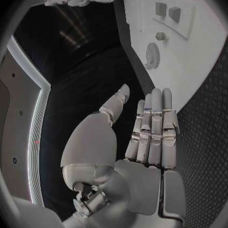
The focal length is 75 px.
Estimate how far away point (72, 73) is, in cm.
107.7
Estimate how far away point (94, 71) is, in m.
0.990
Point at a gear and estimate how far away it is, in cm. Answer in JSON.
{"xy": [152, 54], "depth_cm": 16.1}
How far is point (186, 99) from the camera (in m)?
0.115
